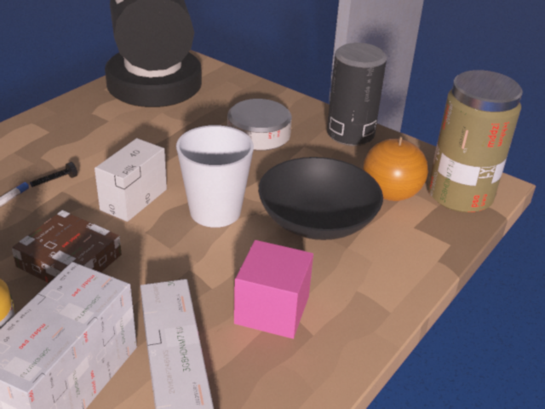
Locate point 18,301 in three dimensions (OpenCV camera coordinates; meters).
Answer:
(-0.249, 0.094, 0.692)

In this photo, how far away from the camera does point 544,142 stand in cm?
270.2

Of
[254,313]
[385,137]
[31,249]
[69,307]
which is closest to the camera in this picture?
[69,307]

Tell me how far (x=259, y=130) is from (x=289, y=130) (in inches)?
1.92

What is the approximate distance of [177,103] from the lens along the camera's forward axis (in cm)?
101.4

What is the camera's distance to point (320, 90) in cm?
295.5

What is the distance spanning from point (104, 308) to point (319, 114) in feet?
1.720

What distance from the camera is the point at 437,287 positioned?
2.410 feet

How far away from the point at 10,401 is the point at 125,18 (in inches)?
22.00

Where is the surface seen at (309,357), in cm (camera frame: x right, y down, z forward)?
(3.4, 14.1, 65.2)

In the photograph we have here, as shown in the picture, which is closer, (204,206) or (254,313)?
(254,313)

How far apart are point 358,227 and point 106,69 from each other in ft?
1.569

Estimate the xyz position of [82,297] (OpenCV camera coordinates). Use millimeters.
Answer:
(-158, 77, 586)

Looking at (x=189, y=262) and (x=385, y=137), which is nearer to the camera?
(x=189, y=262)

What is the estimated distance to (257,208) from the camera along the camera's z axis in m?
0.829

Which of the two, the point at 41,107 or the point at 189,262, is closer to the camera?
the point at 189,262

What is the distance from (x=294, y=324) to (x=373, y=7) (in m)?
1.621

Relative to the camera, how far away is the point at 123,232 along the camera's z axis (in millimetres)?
783

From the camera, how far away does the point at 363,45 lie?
913mm

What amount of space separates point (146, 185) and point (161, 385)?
295 millimetres

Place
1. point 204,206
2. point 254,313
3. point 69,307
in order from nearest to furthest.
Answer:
point 69,307
point 254,313
point 204,206

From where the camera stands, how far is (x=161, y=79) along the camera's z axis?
999 millimetres

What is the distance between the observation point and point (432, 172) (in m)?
0.848
